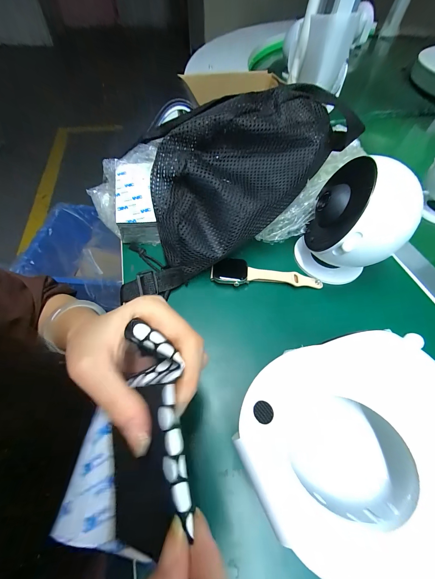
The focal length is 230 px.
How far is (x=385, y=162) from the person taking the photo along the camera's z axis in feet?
0.67

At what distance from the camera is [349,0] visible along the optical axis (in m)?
0.33

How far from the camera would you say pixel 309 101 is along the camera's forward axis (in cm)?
26.7

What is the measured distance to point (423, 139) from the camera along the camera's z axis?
0.72 metres

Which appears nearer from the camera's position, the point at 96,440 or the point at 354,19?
the point at 96,440

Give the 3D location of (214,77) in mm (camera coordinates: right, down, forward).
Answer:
(-5, -406, 446)

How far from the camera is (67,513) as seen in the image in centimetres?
14.6

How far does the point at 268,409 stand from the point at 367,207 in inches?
7.33

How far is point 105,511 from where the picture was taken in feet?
0.42

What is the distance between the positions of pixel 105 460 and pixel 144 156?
35.6 cm

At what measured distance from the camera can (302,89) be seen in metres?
0.27

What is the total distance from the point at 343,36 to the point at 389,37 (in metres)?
1.64

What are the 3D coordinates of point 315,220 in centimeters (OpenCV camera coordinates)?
(11.0, -7.7, 26.1)

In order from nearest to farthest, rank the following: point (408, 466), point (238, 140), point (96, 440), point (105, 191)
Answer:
point (408, 466) → point (96, 440) → point (238, 140) → point (105, 191)

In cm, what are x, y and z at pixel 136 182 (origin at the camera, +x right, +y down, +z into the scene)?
(-10.9, -14.4, 31.5)

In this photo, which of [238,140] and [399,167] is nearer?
[399,167]

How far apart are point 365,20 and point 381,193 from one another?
4.869 feet

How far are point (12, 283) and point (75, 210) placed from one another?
0.95 m

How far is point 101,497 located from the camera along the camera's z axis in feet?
0.44

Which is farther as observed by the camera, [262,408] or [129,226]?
[129,226]

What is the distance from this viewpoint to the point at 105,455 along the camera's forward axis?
0.14m

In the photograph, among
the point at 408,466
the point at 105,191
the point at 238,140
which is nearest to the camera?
the point at 408,466

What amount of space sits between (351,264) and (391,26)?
6.301 ft
